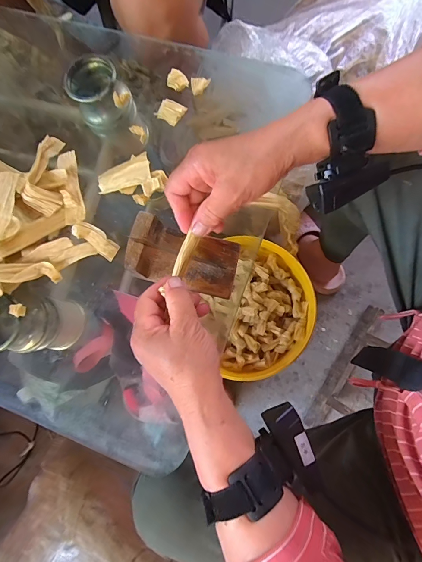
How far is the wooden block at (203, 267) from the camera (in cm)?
33.4
